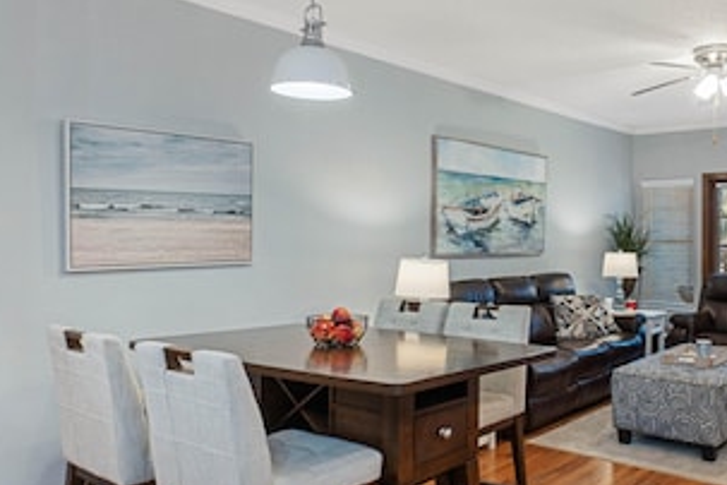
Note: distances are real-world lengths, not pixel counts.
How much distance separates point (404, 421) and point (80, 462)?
115cm

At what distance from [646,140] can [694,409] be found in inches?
185

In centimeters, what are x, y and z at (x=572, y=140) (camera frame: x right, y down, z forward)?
(214, -104, 680)

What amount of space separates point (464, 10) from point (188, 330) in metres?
2.37

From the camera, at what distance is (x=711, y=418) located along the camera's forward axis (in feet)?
12.0

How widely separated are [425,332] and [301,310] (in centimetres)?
118

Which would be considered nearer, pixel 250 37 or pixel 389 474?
pixel 389 474

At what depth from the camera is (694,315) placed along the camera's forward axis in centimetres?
581

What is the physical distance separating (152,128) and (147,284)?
0.79 m

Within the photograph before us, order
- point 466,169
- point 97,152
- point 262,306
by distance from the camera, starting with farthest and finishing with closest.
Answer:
point 466,169 > point 262,306 > point 97,152

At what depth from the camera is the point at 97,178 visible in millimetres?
3643

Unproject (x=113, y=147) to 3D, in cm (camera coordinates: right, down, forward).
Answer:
(-113, -45, 368)

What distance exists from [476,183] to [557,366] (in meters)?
1.74

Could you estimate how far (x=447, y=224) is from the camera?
5423mm

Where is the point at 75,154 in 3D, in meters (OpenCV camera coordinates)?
(-1.26, -0.39, 3.58)

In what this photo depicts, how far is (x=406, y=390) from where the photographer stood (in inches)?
80.8

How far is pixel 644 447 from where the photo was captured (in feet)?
13.1

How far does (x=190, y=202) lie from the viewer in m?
3.95

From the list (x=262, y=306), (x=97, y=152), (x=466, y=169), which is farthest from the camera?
(x=466, y=169)

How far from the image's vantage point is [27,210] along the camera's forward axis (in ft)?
11.5

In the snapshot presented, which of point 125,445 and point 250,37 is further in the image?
point 250,37

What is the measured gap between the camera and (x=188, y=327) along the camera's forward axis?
3983 mm

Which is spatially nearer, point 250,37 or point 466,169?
point 250,37
